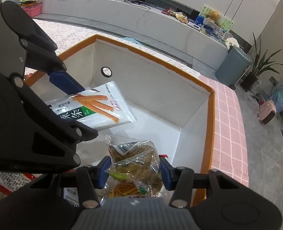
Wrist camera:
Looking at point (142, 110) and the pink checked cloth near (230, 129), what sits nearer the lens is point (142, 110).
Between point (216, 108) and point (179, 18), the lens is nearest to point (216, 108).
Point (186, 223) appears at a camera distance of 43 millimetres.
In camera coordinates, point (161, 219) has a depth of 45 millimetres.
